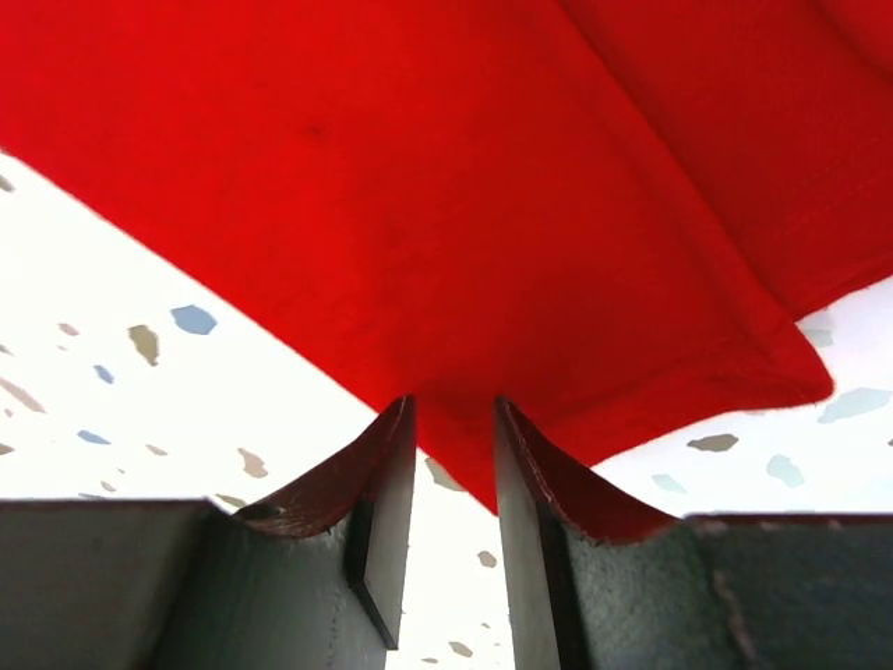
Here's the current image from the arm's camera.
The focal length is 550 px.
how far is the hand from the red cloth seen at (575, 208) at the finger tips
[cm]
Answer:
6 centimeters
